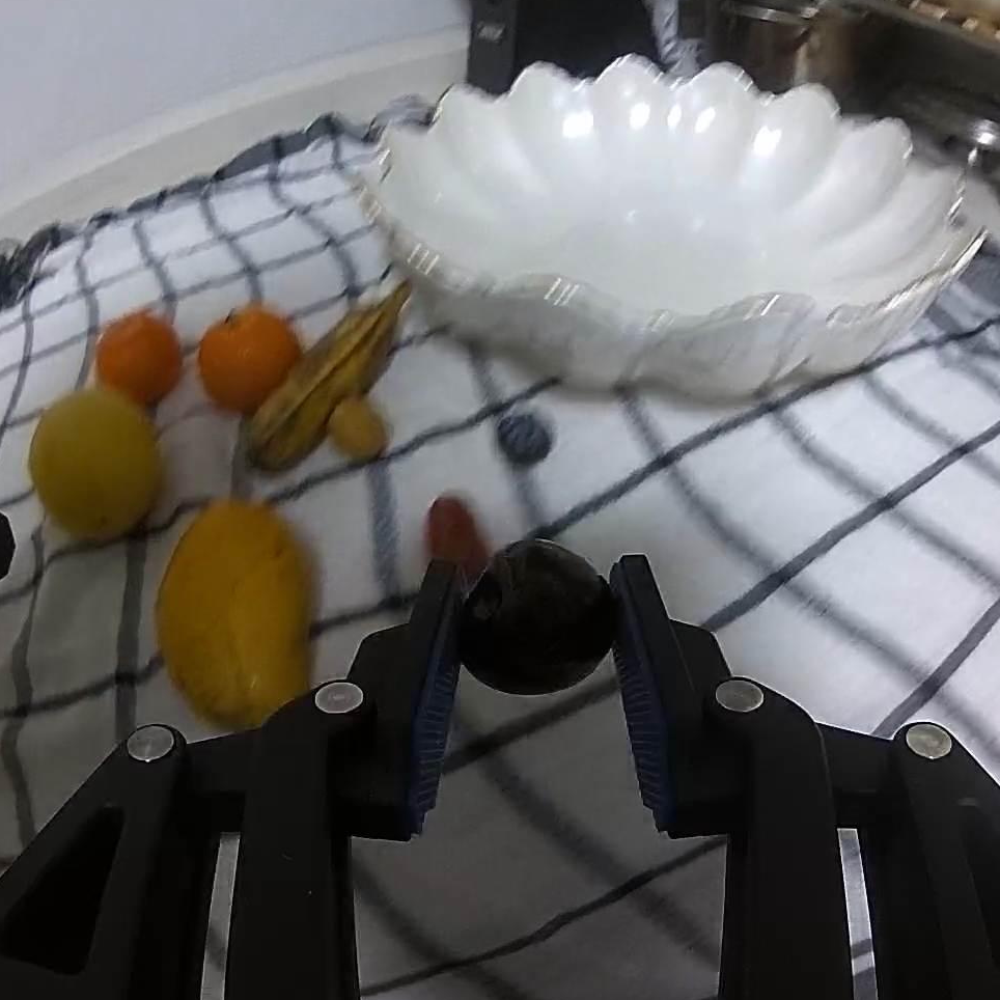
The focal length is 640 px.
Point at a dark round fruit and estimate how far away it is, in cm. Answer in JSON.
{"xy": [535, 628], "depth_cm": 10.6}
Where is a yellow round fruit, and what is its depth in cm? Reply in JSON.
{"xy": [98, 469], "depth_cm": 18.5}
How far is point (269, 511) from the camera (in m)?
0.18
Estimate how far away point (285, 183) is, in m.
0.43
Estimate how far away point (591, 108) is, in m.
0.37
